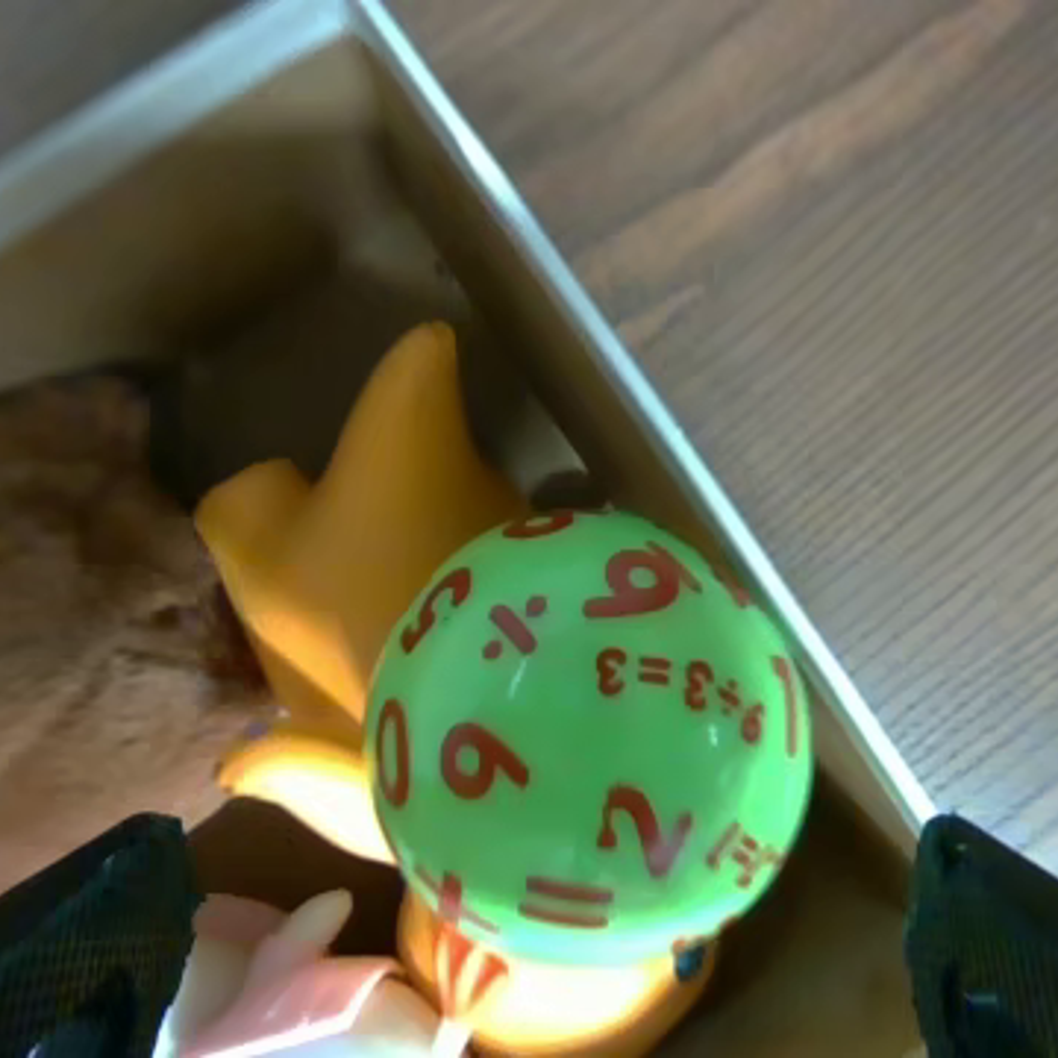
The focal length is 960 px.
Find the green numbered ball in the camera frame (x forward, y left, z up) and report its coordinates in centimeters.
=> (11.4, -0.7, -2.5)
